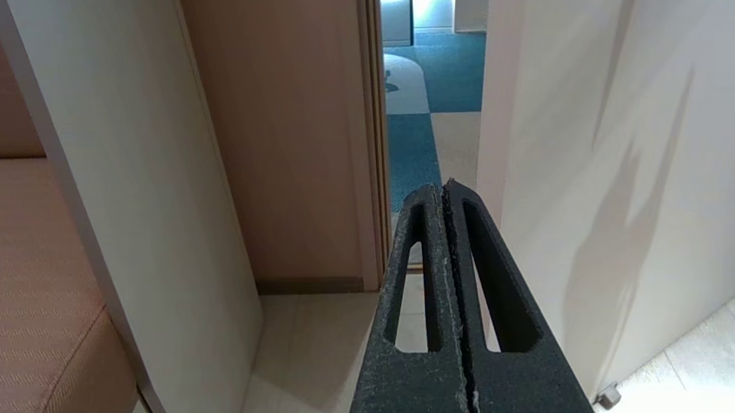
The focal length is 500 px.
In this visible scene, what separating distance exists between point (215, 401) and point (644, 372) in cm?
82.5

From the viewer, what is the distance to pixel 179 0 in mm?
868

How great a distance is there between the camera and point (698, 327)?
3.339 ft

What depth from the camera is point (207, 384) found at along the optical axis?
0.845 m

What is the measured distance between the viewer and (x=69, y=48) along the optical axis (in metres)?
0.563

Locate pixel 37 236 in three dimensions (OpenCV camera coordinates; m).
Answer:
(-0.483, 0.045, 0.755)

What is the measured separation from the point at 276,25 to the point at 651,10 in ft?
1.999

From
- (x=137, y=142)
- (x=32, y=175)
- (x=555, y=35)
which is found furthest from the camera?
(x=32, y=175)

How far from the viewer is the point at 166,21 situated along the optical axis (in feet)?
2.599

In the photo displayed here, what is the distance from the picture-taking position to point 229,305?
3.154 feet

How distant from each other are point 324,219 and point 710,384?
852 mm

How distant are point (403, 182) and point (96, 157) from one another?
1149 millimetres

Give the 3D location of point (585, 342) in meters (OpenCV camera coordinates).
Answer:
(0.350, 0.220, 0.775)

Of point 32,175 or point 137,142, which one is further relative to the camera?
point 32,175

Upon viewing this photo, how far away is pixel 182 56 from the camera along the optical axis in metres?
0.846

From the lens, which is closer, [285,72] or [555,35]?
[555,35]

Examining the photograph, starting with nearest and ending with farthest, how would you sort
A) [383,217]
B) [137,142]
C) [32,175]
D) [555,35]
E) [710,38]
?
[555,35]
[710,38]
[137,142]
[32,175]
[383,217]

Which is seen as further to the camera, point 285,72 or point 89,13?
point 285,72

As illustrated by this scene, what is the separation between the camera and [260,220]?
1.123 m

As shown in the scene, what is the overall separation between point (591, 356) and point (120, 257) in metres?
0.732

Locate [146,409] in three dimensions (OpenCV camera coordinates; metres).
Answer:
(-0.314, 0.290, 0.716)

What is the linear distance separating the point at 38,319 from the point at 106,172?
20.1 centimetres

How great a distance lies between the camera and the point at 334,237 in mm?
1150
